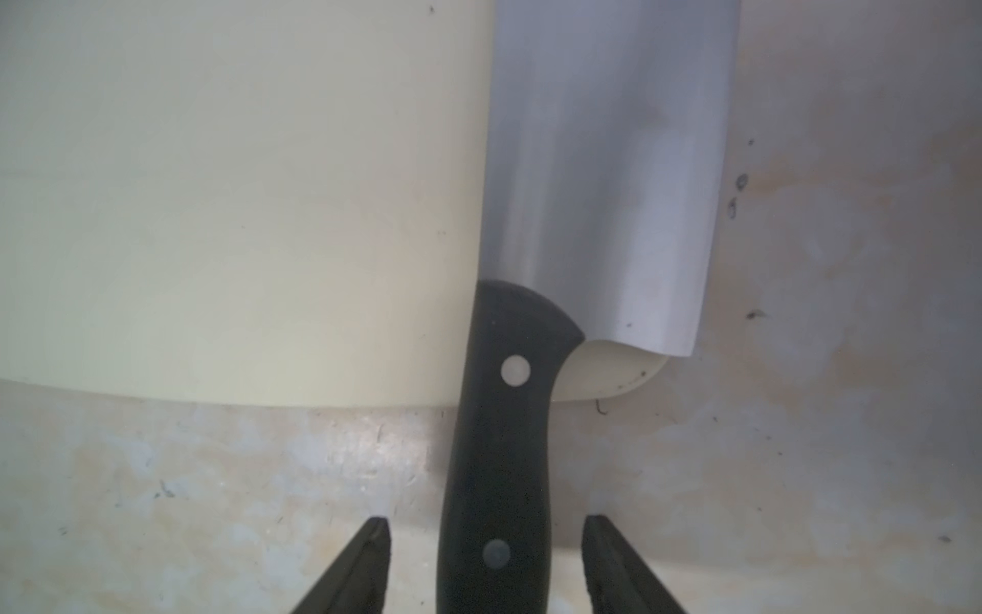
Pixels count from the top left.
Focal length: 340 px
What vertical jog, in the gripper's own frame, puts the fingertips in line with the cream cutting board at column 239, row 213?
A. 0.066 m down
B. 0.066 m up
B. 0.066 m up
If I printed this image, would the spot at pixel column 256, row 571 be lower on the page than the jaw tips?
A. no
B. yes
B. yes
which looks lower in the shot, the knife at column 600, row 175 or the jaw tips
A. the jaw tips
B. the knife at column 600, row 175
A. the jaw tips
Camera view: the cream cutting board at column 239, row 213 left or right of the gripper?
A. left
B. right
A. left
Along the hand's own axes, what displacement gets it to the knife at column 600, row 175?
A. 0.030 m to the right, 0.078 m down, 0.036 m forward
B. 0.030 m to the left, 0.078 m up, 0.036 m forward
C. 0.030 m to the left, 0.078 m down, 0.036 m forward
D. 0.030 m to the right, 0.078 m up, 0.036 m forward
D. 0.030 m to the right, 0.078 m up, 0.036 m forward
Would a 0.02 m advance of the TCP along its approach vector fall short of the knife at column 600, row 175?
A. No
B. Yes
B. Yes
